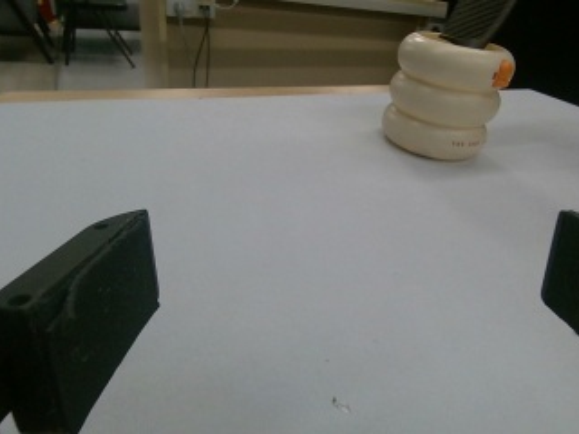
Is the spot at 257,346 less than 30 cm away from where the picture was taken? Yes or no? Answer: yes
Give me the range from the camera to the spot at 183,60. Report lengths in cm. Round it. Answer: 151 cm
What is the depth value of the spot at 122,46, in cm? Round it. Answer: 309 cm
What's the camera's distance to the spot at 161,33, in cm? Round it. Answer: 144 cm
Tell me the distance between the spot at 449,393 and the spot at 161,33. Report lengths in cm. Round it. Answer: 157 cm
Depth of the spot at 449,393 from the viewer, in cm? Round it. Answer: 16 cm
